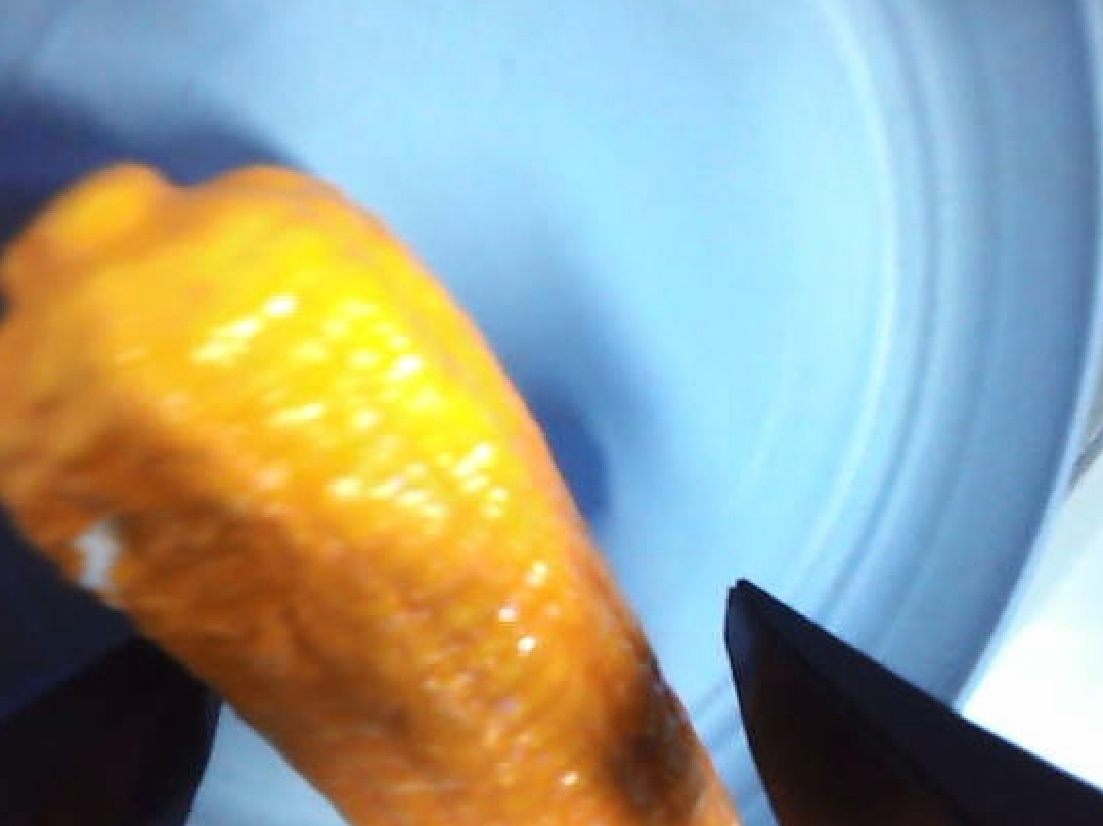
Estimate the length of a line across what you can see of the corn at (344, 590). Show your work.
Physical size ~ 4.4 cm
Edge pixels: (231, 704), (526, 410)
Apparent size = sqrt((526 - 231)**2 + (704 - 410)**2) = 416 px
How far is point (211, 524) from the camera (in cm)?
8.4
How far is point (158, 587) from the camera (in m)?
0.086
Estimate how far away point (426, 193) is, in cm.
13.6
